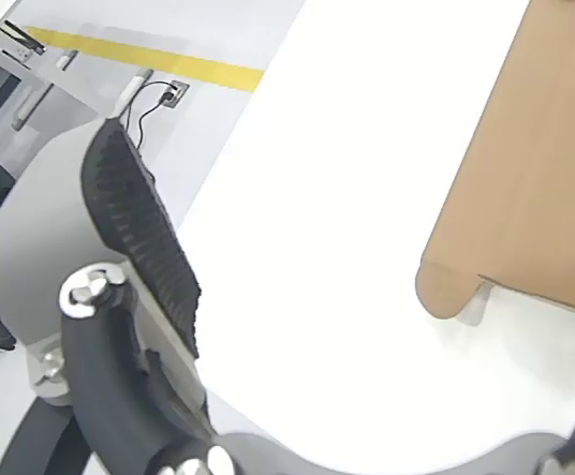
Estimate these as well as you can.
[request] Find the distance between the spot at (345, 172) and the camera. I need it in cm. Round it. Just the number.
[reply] 54
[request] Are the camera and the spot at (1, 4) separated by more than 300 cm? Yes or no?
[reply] No.
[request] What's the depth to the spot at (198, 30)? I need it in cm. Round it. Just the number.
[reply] 226
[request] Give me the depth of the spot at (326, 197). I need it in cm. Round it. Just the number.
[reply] 54
